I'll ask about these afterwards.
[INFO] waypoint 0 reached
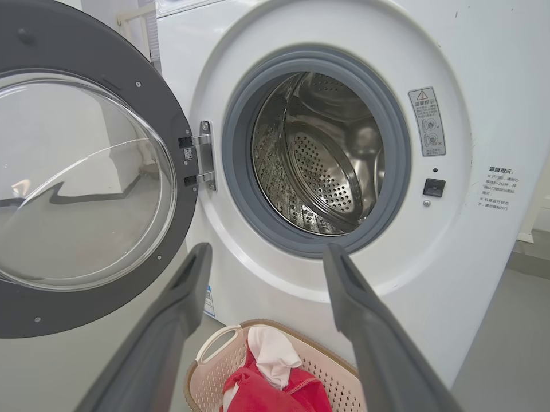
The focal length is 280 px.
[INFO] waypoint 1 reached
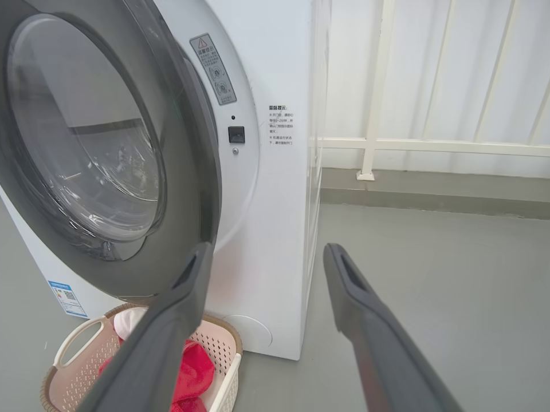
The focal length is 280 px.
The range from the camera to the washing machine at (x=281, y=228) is 0.431 m.
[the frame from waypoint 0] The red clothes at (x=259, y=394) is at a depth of 0.437 m.
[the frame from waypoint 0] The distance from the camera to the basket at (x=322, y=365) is 0.538 m.
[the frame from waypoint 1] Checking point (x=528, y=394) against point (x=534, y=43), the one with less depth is point (x=528, y=394).
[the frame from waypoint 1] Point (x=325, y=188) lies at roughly 1.282 m from the camera.
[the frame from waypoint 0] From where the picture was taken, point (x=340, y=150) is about 0.830 m away.
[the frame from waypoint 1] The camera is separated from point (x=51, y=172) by 0.484 m.
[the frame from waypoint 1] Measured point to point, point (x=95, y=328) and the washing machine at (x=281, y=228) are 0.629 m apart.
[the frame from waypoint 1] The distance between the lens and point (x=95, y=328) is 0.696 m.
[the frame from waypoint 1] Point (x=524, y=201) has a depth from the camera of 1.125 m.
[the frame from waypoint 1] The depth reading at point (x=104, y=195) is 0.500 m.
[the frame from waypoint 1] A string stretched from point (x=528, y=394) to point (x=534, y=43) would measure 1.222 m.
